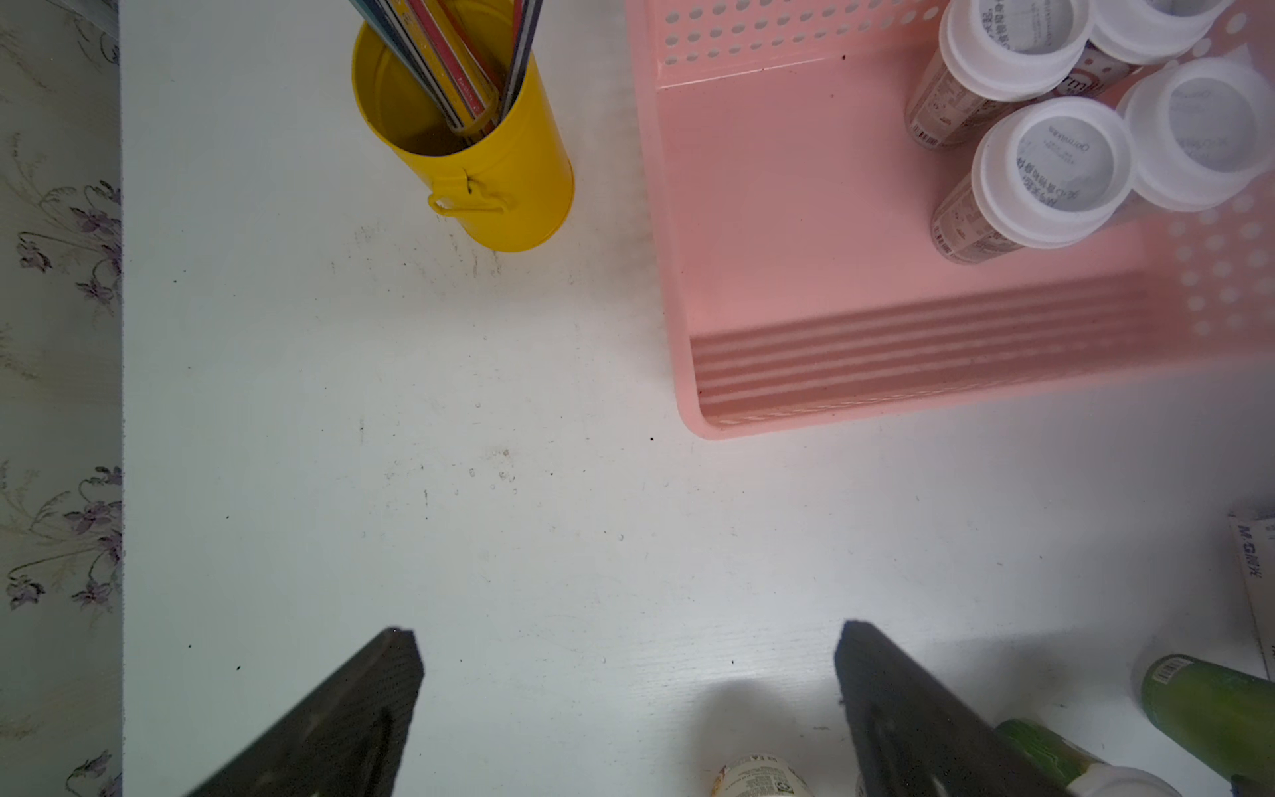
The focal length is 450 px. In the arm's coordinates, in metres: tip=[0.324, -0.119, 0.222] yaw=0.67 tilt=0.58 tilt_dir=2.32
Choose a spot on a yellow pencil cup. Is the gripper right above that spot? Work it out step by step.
Yellow pencil cup: at (482, 159)
Where the gripper would land: (647, 508)
Gap right in the picture ≈ -0.077 m
Gap up in the picture ≈ 0.171 m
Picture right, in the arm's axes = (cos(yaw), sin(yaw)) = (cos(0.67), sin(0.67)) = (0.784, 0.621)
Picture up, in the arm's axes = (-sin(yaw), cos(yaw)) = (-0.621, 0.784)
Move = gap right · picture right + gap up · picture up = -0.077 · (0.784, 0.621) + 0.171 · (-0.621, 0.784) = (-0.167, 0.086) m
New position = tip + move = (0.324, -0.119) + (-0.167, 0.086) = (0.157, -0.033) m
Distance to move = √((-0.167)² + 0.086²) = 0.188 m
Lined up (within 0.02 m)? 0.188 ≥ 0.02, so no
